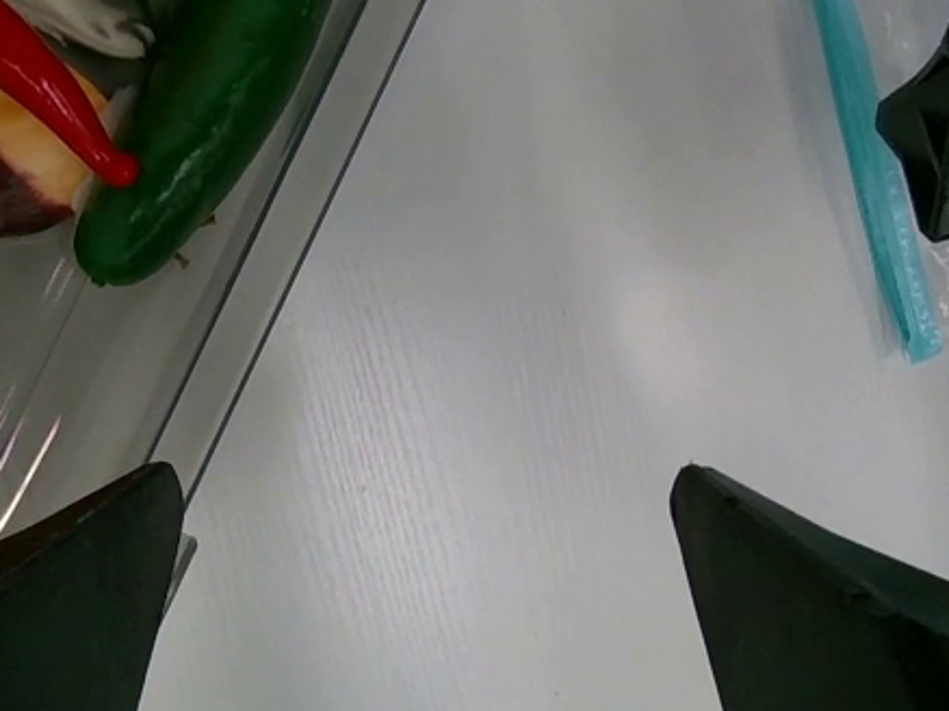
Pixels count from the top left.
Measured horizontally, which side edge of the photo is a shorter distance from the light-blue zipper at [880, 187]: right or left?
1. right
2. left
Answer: 1
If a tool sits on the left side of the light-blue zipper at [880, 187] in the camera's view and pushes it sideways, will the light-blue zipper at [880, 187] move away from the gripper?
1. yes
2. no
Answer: 1
